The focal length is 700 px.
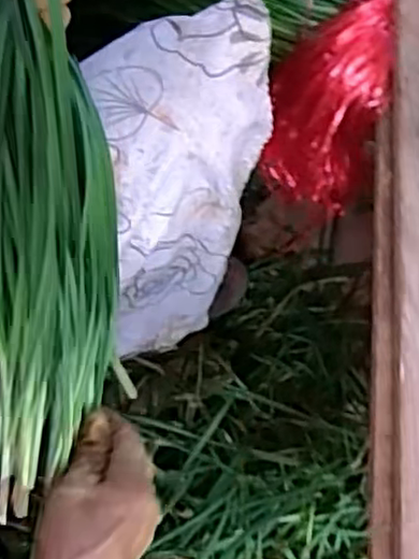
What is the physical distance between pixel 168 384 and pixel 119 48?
0.41m

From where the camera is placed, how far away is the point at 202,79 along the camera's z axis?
1.453 ft

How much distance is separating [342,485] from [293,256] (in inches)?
10.75

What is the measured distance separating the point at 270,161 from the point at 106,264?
0.812 ft

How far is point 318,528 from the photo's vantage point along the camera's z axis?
0.74 m

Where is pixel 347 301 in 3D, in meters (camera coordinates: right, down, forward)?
(0.166, 0.025, 0.874)

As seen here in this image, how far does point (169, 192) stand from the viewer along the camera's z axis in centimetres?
47.5

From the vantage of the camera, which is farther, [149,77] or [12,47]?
[149,77]

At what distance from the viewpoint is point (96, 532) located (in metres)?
0.40

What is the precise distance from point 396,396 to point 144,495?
18.3 cm

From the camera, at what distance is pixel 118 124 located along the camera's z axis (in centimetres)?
44.2

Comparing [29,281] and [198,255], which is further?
[198,255]

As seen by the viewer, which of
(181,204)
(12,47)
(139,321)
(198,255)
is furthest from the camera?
(139,321)

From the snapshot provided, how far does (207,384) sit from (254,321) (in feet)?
0.35

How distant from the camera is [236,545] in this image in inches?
26.57

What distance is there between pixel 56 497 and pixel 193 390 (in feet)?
1.17

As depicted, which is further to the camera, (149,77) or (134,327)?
(134,327)

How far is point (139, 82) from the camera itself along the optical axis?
441 millimetres

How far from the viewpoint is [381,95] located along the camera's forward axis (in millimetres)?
544

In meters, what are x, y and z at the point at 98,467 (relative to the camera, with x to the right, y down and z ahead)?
(-0.070, 0.115, 0.440)

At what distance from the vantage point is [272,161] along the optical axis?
0.64 m

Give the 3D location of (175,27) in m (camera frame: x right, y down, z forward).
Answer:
(-0.023, -0.168, 0.454)

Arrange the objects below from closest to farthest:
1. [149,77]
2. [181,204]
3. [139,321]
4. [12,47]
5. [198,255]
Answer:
[12,47] < [149,77] < [181,204] < [198,255] < [139,321]
